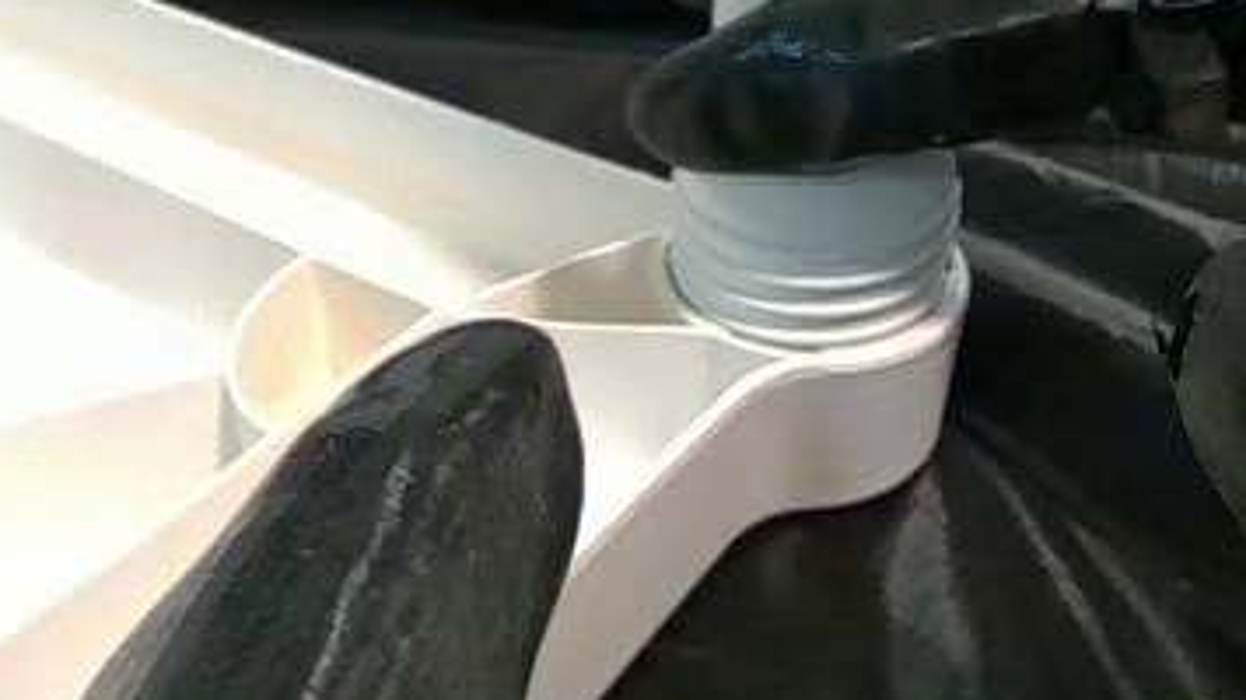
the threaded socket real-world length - 4 cm
